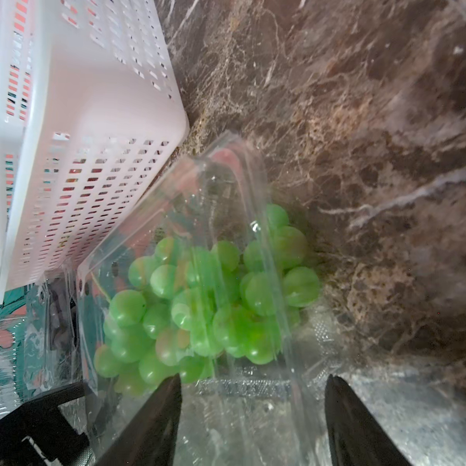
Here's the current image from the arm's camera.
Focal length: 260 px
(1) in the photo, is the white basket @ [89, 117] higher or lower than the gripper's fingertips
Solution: higher
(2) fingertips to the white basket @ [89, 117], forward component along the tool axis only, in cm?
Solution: 9.6 cm
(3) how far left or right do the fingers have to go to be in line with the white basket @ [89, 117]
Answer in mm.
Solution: 92 mm to the left
